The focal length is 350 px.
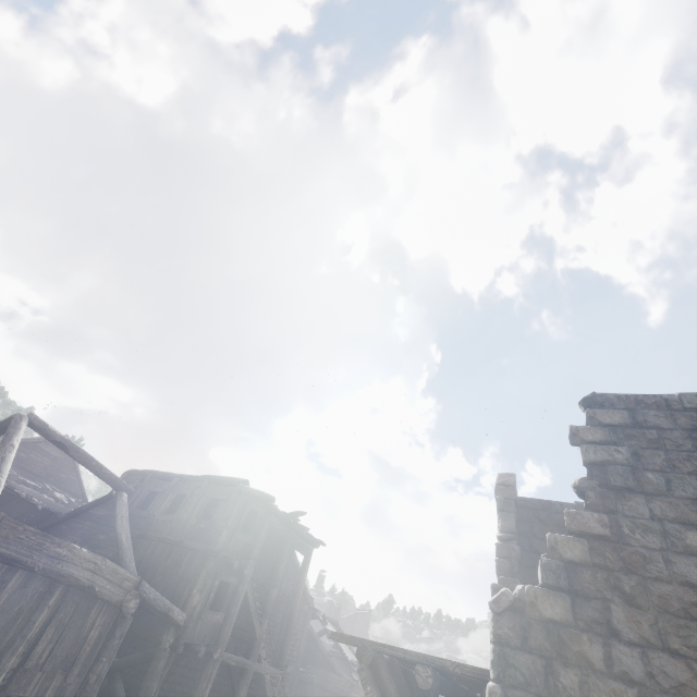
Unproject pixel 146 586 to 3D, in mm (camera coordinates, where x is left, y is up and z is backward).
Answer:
(6331, -7458, -10922)

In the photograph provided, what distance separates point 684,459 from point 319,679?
25961mm

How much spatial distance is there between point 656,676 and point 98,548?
51.2 ft

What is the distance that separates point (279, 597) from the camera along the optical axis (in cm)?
1959

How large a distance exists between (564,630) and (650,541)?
6.14ft

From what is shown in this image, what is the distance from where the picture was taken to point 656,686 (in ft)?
14.1

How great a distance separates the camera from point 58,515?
14.9m

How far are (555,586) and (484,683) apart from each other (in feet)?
5.94

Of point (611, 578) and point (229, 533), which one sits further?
point (229, 533)

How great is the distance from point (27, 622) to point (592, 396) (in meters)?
14.0

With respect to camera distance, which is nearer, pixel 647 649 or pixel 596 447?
pixel 647 649

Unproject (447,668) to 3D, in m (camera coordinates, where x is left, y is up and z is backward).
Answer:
(-1.49, -4.85, -5.29)

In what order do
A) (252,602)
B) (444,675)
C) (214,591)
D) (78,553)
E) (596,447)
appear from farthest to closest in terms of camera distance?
(252,602) → (214,591) → (78,553) → (596,447) → (444,675)

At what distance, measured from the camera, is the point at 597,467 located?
616 cm

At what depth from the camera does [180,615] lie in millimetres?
11758

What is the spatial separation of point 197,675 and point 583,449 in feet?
59.5

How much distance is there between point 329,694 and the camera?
2125cm

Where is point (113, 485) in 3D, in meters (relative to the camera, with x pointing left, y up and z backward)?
(9.82, -5.72, -14.59)

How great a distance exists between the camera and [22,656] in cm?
828

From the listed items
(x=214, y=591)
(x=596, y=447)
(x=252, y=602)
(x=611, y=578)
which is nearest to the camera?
(x=611, y=578)

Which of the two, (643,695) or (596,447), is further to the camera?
(596,447)

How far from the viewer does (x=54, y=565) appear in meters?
9.09

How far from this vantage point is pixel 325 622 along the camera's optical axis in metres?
24.6
